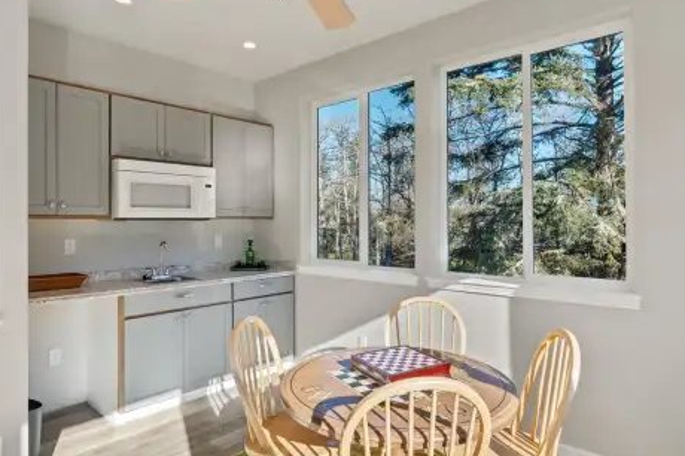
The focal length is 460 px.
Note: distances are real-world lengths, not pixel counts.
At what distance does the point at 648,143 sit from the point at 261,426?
228cm

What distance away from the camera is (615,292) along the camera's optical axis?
243 cm

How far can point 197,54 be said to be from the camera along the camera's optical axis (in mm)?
3834

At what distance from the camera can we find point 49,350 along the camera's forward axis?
326cm

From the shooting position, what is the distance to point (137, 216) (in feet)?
11.1

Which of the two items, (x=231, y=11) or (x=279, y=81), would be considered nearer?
(x=231, y=11)

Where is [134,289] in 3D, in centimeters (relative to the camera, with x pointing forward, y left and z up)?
(310, 138, -41)

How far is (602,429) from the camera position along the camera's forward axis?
8.03ft

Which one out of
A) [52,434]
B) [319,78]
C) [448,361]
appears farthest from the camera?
[319,78]

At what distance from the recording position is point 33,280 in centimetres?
306

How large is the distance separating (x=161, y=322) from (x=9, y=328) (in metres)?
1.23

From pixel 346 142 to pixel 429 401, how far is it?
2687mm

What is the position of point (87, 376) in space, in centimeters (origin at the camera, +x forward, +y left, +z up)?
(345, 189, -109)

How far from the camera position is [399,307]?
256cm

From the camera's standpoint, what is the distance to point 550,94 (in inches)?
109

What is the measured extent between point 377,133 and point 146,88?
192 centimetres

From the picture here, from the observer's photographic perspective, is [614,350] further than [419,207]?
No

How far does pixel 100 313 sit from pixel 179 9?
6.78ft

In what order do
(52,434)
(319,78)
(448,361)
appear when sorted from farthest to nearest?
(319,78) → (52,434) → (448,361)

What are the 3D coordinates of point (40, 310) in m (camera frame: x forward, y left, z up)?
(3.22, 2.08, -0.57)

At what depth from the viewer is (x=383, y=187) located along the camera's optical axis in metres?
3.65

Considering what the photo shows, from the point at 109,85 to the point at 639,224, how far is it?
12.1 feet

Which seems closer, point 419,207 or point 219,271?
point 419,207
